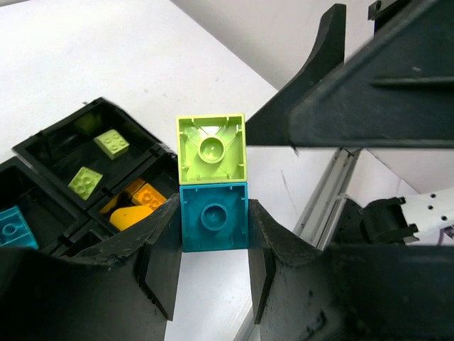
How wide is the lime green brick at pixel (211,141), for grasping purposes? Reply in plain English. Around 3.1 cm across.
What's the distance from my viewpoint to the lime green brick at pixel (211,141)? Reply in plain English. 13.3 cm, roughly.
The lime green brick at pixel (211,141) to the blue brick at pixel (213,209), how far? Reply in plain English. Best guess: 3.2 cm.
